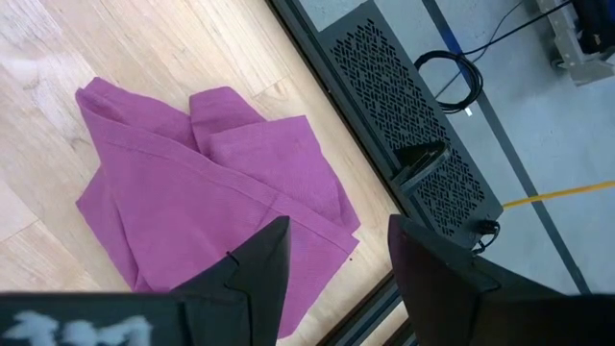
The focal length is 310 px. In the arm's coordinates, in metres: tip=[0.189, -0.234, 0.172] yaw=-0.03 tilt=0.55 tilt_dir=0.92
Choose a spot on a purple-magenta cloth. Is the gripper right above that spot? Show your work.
Purple-magenta cloth: pixel (192, 183)
Where the gripper would land: (261, 213)
Gap right in the image ~ -0.052 m
Gap up in the image ~ 0.022 m
Image right, in the arm's axes = (cos(yaw), sin(yaw)) = (cos(-0.03), sin(-0.03)) = (1.000, -0.030)
Image up, in the arm's axes = (-sin(yaw), cos(yaw)) = (0.030, 1.000)
Move = gap right * image right + gap up * image up = -0.052 * (1.000, -0.030) + 0.022 * (0.030, 1.000) = (-0.051, 0.024) m
Target = tip + move = (0.189, -0.234) + (-0.051, 0.024) = (0.138, -0.210) m
Distance to move = sqrt((-0.051)**2 + 0.024**2) = 0.056 m
Lined up (within 0.02 m)? 0.056 >= 0.02, so no
